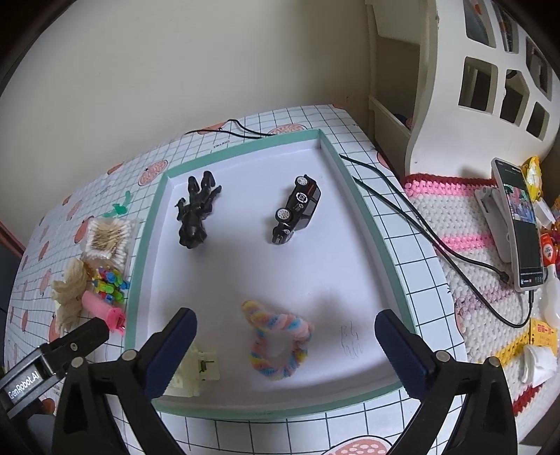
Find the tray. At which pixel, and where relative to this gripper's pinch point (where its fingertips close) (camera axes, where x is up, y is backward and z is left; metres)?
(364,224), offset (0.057, -0.059, -0.074)

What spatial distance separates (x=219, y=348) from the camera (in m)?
0.162

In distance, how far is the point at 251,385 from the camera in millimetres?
143

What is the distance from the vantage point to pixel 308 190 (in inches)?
7.66

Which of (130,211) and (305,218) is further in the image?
(130,211)

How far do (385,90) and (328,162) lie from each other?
31.2 cm

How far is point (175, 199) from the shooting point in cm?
27.0

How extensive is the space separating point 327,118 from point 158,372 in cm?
40.7

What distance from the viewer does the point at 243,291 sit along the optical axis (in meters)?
0.186

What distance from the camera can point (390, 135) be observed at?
33.5 cm

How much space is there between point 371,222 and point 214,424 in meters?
0.219

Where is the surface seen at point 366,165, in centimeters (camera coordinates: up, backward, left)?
(10.3, -24.9, -10.7)

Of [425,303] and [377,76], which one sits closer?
[425,303]

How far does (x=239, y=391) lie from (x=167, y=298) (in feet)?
0.380

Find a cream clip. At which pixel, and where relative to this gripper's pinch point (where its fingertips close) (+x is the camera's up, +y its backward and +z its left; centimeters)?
(196,371), offset (-6.8, -1.8, 7.3)

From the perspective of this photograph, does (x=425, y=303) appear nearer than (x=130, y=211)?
Yes

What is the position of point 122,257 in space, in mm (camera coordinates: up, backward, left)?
(-14, -217, 203)

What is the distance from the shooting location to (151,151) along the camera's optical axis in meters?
0.393

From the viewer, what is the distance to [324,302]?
0.560 feet
